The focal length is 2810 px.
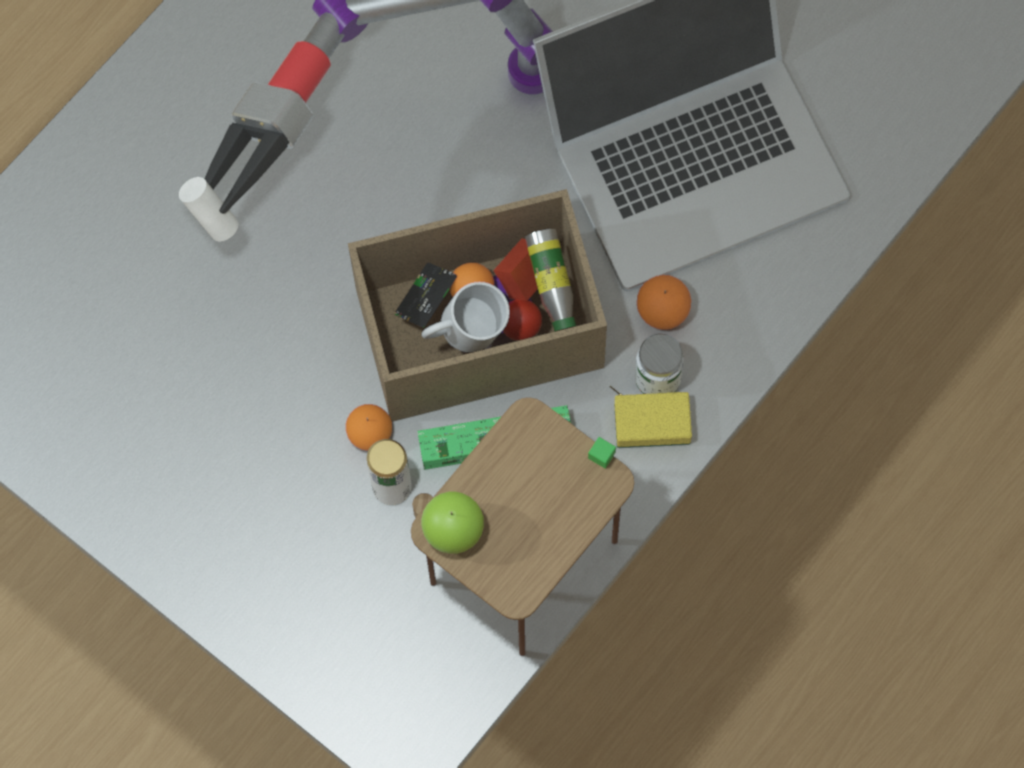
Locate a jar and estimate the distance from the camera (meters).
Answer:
(659, 365), 3.722 meters

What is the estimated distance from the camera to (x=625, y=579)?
4.489m

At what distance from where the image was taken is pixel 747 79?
3953mm

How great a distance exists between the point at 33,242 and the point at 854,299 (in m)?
1.436

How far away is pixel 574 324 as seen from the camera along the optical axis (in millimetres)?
3722

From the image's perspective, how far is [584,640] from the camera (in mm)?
4458

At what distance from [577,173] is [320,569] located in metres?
0.663

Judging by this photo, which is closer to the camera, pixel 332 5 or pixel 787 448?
pixel 332 5

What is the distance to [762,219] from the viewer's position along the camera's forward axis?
3884mm

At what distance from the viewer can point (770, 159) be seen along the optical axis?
12.838 ft

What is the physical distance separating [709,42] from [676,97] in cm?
9.9

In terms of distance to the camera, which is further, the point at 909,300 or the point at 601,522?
the point at 909,300

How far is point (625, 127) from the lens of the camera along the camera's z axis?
154.77 inches

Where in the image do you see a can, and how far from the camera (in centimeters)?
(389,471), 364.5 centimeters

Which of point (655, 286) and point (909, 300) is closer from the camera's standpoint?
point (655, 286)

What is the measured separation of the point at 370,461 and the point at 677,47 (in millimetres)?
730

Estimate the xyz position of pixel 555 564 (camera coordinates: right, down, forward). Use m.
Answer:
(0.054, 0.223, 3.468)

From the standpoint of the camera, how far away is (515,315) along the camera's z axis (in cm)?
375.2

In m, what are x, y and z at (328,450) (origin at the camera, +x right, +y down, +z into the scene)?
(-0.248, 0.090, 3.796)
